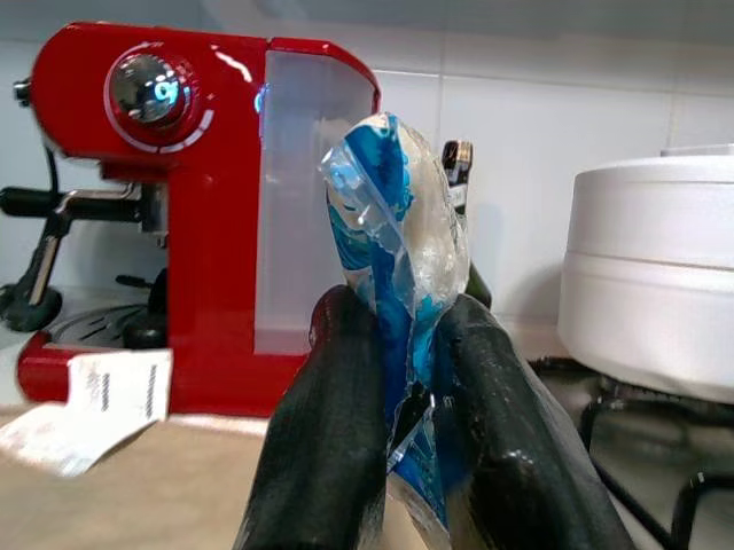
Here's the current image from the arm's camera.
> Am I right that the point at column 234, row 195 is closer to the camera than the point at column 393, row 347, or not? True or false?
false
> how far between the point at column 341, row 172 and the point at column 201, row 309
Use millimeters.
roughly 299 millimeters
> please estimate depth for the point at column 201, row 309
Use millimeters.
roughly 344 millimeters
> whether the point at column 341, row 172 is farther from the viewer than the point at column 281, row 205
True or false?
false
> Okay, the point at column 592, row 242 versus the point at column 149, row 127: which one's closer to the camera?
the point at column 149, row 127
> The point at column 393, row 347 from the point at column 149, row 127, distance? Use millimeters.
roughly 303 millimeters
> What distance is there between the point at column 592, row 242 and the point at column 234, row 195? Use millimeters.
roughly 290 millimeters
